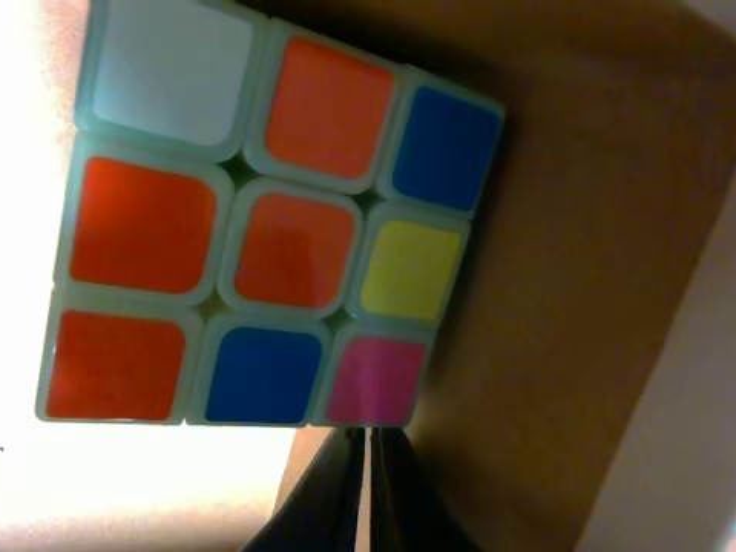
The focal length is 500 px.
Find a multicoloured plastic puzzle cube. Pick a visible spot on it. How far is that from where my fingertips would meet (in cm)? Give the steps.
Where the fingertips would meet: pixel (363, 456), depth ≈ 9.5 cm
Multicoloured plastic puzzle cube: pixel (255, 281), depth ≈ 6.7 cm
Ahead = object depth − fingertip depth = 6.7 − 9.5 = -2.8 cm
Right of the fingertips ≈ -1.5 cm
Down from the fingertips ≈ -3.4 cm
Total distance = √(ahead² + right² + down²) = √((-2.8)² + (-1.5)² + (-3.4)²) = 4.7 cm
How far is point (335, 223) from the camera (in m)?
0.069
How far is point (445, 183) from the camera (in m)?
0.074
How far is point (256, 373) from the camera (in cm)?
7.1
